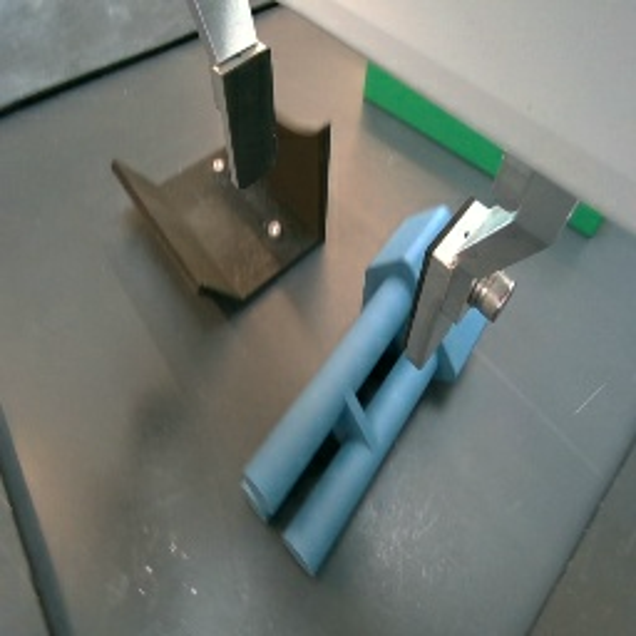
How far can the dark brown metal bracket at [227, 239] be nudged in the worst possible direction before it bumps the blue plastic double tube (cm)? 6.0
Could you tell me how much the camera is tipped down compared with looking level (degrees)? 52
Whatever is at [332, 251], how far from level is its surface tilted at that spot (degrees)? 0
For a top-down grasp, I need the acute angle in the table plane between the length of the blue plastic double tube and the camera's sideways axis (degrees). 46
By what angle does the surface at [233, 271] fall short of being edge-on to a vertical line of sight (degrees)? 88
